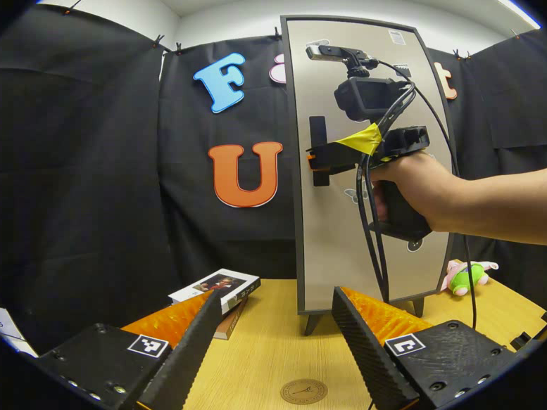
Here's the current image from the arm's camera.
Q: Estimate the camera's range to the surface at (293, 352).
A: 43.8 cm
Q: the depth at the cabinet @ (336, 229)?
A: 41.1 cm
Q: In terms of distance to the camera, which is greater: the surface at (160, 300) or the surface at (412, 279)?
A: the surface at (160, 300)
